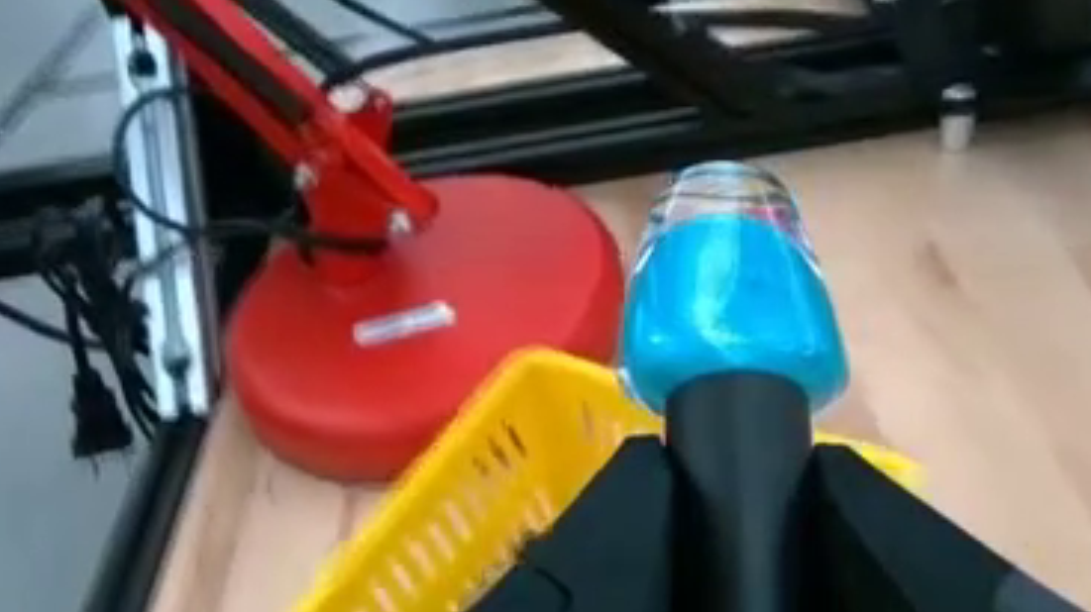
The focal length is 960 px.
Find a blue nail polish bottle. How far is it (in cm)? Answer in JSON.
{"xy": [729, 310], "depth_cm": 10.3}
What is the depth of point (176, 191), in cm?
35.1
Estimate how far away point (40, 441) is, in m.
1.468
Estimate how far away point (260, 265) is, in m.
0.387
